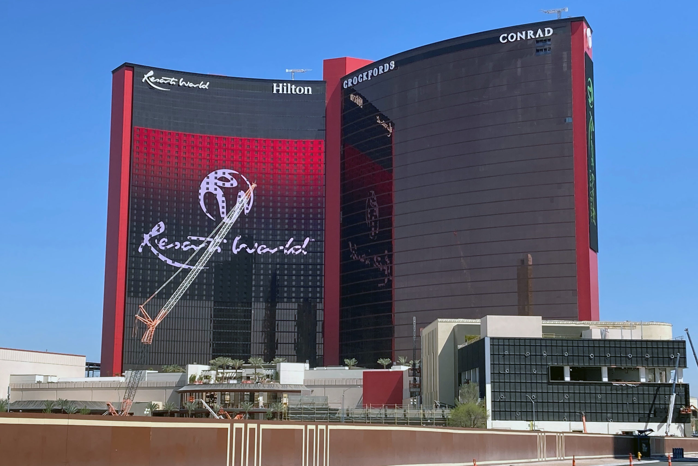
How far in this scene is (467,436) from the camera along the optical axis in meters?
67.8

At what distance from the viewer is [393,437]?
2365 inches

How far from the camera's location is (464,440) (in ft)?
221

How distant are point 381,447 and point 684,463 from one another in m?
31.4

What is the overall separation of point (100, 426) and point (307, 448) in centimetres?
1420

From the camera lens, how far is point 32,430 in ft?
133

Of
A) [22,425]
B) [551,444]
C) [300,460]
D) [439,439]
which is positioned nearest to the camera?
[22,425]

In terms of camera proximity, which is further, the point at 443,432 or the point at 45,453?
the point at 443,432

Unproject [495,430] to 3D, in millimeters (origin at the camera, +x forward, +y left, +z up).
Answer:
(73375, -12310, -16504)

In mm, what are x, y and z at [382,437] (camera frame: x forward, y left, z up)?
(58906, -2230, -13727)

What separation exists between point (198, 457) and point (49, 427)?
8.92m

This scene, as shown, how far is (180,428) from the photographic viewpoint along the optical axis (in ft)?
154

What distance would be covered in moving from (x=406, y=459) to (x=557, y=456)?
73.2ft

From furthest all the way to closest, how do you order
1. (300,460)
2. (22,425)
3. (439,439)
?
(439,439)
(300,460)
(22,425)

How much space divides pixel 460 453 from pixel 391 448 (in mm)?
9461

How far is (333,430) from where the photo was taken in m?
55.2

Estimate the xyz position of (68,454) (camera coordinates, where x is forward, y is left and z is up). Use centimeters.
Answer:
(4200, 1346, -1062)

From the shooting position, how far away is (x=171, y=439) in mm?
46375

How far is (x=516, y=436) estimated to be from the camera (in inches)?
2923

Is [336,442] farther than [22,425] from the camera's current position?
Yes

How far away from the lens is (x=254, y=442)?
50312 mm

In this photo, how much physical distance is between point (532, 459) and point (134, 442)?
41467mm
